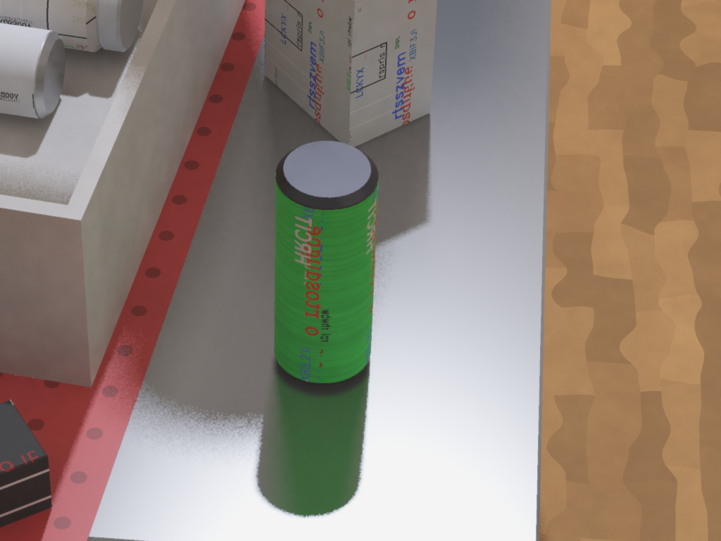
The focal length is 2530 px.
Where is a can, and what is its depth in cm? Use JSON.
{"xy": [324, 261], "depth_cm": 130.6}
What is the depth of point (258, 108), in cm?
154.5
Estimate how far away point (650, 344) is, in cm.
256.1
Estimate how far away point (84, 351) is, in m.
1.348
